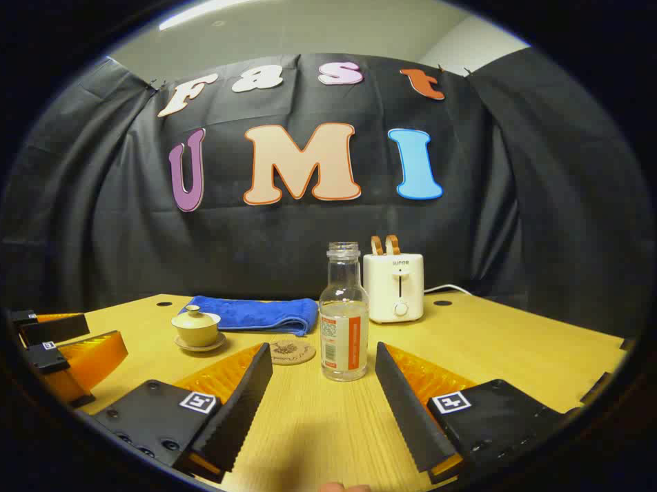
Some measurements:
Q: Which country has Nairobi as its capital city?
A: Kenya
Q: What's the camera depth reading for the bottle at (344, 322)? (Unit: inches)
A: about 10.0 inches
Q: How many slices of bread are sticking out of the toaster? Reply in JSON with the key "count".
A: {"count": 2}
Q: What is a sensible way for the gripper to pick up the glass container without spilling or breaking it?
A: Grip its sides gently, keeping it upright
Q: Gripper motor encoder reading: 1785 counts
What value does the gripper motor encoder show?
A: 1785 counts
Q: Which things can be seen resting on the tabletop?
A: A lidded cup on a saucer, a folded blue towel, a round flat disc, a clear bottle and a white toaster are on the table.
Q: Calculate the distance from the bottle at (344, 322) to the white toaster at (394, 287). (Unit: inches)
A: about 10.2 inches
Q: Quick one: depth of the spot at (292, 351)? (Unit: inches)
A: about 14.2 inches
